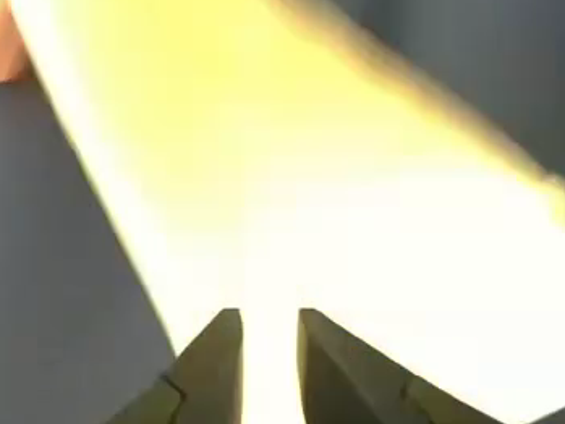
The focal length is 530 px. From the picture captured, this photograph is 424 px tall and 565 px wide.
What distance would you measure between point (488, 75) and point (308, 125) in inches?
4.18

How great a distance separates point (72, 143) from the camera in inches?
14.65

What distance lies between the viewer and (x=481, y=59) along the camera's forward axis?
0.33 meters

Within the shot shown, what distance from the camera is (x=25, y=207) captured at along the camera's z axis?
37.1 cm

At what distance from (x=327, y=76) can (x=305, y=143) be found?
45 mm

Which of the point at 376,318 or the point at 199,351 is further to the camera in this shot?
the point at 376,318

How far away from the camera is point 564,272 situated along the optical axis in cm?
29.4

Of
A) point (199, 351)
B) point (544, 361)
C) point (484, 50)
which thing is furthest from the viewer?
point (484, 50)

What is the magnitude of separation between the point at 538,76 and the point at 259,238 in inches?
7.20

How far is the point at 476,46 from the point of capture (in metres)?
0.33

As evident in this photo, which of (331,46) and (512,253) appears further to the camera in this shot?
(331,46)

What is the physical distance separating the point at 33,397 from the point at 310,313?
12.56 inches

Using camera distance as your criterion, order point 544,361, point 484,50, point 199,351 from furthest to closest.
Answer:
point 484,50, point 544,361, point 199,351

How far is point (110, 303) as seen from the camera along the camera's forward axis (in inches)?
13.52

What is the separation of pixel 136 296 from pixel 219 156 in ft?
0.36

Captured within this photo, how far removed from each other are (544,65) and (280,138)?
15.4 centimetres

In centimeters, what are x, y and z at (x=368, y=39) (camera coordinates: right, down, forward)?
(5.2, -10.7, 34.1)

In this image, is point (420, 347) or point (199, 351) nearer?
point (199, 351)

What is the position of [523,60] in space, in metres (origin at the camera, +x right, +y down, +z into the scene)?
(0.135, -0.085, 0.320)

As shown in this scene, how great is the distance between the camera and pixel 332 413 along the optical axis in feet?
0.27

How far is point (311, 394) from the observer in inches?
3.58

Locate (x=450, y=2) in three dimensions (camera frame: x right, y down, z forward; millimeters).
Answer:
(99, -125, 335)

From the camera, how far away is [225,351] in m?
0.08
